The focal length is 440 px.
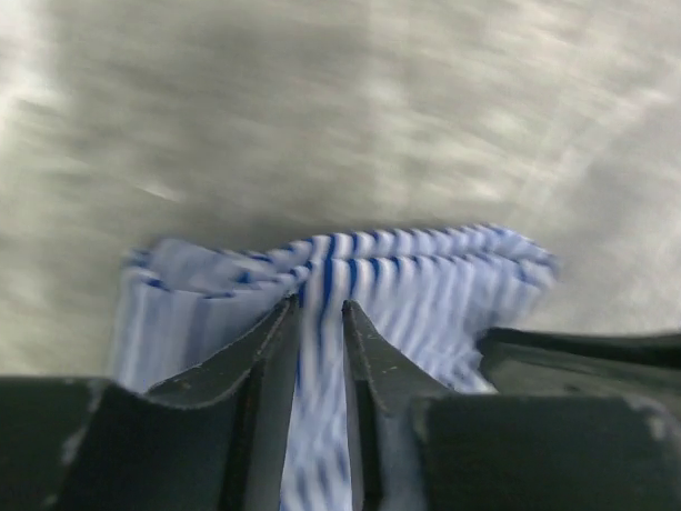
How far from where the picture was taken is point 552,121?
8.55 inches

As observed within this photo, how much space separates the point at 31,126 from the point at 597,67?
0.807 ft

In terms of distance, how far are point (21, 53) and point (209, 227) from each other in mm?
63

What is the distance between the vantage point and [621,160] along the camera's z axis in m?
0.271

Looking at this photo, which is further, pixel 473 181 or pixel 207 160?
pixel 473 181

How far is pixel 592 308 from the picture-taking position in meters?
0.327

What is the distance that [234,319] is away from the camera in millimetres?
140

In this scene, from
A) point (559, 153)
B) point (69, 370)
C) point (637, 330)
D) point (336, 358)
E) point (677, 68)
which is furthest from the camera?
point (637, 330)

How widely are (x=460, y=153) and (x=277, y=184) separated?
0.087 meters

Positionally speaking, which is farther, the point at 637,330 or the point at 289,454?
the point at 637,330

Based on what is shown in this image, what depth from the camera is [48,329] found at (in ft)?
0.405

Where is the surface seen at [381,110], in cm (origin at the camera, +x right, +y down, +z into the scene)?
(1.5, -5.3, 15.9)

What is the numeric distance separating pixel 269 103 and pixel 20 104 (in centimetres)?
6.5

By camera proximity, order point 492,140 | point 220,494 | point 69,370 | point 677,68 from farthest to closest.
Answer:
point 677,68 → point 492,140 → point 69,370 → point 220,494

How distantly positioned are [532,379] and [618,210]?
0.182 m

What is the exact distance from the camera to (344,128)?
15.4 centimetres

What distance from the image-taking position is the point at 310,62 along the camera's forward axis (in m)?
0.138

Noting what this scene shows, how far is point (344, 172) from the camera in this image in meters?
0.161

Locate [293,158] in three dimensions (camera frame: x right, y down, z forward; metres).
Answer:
(-0.016, -0.033, 0.147)

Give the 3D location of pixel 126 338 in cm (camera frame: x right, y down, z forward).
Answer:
(-6.1, 2.4, 12.3)

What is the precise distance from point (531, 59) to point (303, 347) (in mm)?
159

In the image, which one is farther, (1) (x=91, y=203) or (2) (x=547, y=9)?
(2) (x=547, y=9)

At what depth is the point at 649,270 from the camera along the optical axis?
36.3cm
